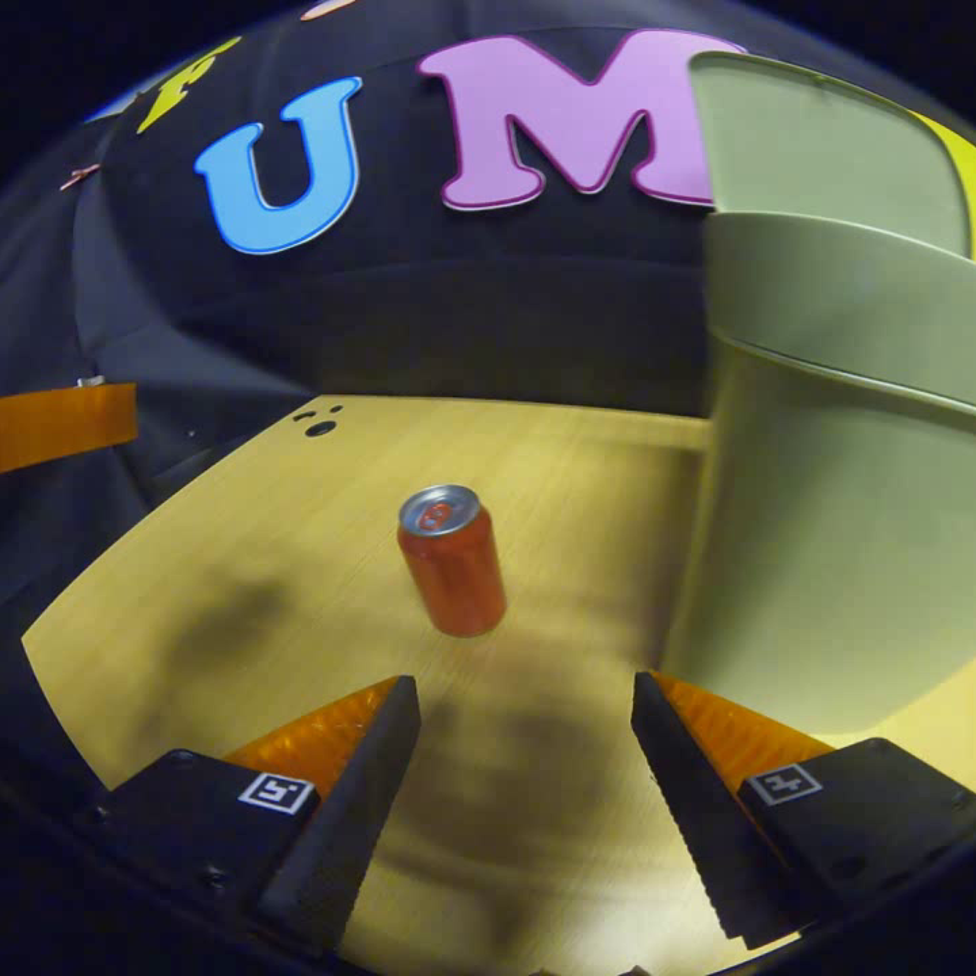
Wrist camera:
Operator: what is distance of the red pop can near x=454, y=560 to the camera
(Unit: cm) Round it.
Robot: Approximately 26 centimeters.
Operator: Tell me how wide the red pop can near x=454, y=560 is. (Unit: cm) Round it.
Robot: I'd put it at 6 centimeters.
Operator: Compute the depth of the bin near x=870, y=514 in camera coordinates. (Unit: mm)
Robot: It's 95 millimeters away.
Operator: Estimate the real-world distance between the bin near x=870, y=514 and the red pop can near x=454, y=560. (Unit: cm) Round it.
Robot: Best guess: 22 centimeters.
